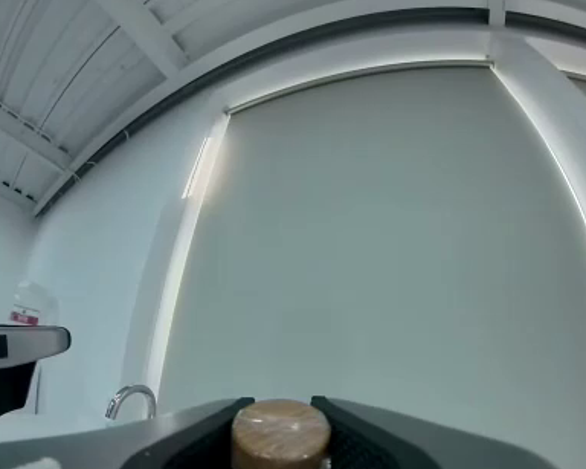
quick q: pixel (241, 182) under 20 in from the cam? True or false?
False.

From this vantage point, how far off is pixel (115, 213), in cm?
Maybe 113.1 cm.

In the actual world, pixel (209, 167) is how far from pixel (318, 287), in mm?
My estimate is 914 mm.

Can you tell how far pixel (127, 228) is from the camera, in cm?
That's 97.7 cm.

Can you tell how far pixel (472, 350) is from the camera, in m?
Approximately 0.456 m.

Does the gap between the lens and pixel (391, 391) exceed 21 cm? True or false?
True.

